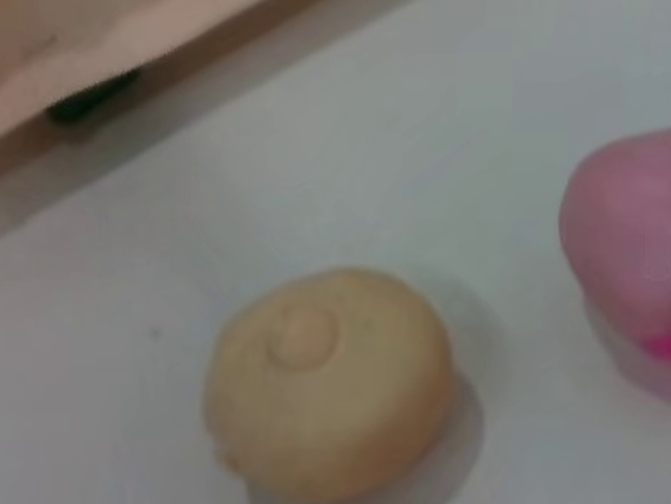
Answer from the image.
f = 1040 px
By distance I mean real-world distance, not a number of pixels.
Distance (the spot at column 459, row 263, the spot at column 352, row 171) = 54 millimeters
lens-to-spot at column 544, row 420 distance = 269 millimeters
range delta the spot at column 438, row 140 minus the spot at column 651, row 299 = 98 millimeters
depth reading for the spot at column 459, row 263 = 307 millimeters
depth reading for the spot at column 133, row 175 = 363 millimeters
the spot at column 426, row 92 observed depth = 353 millimeters
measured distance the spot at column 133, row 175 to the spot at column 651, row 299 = 191 millimeters
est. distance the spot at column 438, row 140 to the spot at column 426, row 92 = 23 millimeters
